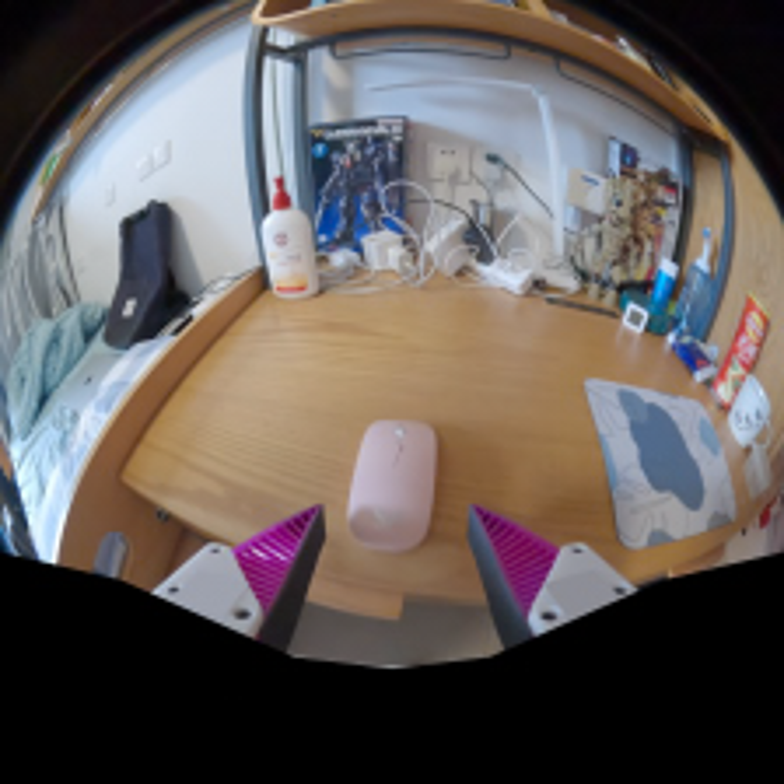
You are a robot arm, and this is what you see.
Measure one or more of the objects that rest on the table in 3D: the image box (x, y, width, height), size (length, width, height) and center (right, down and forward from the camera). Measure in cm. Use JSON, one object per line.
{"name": "pink computer mouse", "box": [346, 420, 92, 133], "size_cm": [10.7, 5.8, 2.4], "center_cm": [0.3, 6.8, 22.4]}

